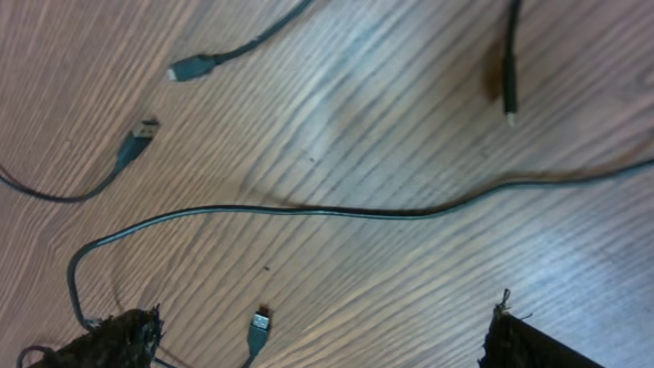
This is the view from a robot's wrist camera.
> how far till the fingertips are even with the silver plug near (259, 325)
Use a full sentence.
In the pointing direction, the distance still to close between the jaws and the silver plug near (259, 325) is 15.1 centimeters.
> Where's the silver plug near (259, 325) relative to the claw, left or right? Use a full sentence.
To reach the silver plug near (259, 325), the hand has to go left.
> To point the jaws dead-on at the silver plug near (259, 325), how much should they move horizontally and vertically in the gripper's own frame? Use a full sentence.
In the end effector's frame, pointing the fingers straight at the silver plug near (259, 325) calls for a shift of 5.4 centimeters left and 14.5 centimeters down.
